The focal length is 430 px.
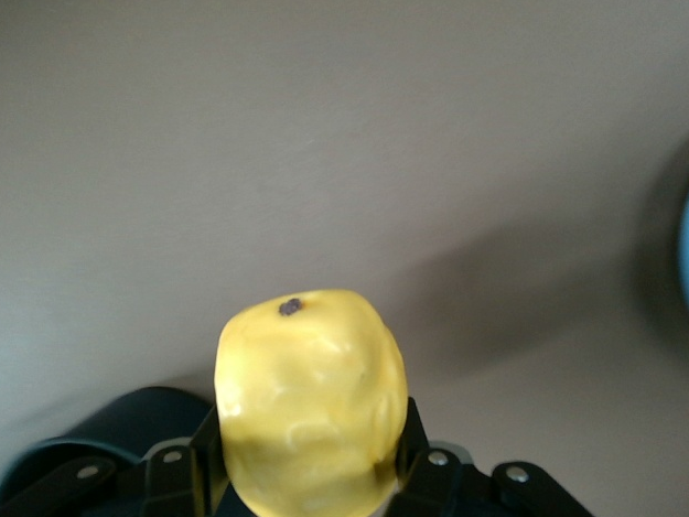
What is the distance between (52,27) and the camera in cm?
31.5

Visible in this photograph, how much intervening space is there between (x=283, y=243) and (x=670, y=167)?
0.25m

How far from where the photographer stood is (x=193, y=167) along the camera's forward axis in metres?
0.31

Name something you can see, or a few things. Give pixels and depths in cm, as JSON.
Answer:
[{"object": "pot", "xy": [114, 431], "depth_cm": 28.3}, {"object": "potato", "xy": [310, 405], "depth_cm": 11.3}]

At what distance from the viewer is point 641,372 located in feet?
0.89

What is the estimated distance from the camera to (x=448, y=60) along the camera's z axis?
265 millimetres

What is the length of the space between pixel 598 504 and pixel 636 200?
0.21 metres

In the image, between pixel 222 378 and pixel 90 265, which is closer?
pixel 222 378

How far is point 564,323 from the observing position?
0.28 metres

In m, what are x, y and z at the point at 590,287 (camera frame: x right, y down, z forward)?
(0.156, 0.018, 0.268)

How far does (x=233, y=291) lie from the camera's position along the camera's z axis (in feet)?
1.05

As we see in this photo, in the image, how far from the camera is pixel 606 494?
0.29 m

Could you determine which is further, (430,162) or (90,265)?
(90,265)

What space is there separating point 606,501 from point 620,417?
63mm

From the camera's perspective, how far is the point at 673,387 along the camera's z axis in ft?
0.88

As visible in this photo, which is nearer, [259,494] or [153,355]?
[259,494]

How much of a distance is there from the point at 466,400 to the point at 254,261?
18.1 centimetres

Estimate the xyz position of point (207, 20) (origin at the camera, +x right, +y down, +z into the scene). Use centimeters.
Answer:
(-9.4, -16.3, 29.1)
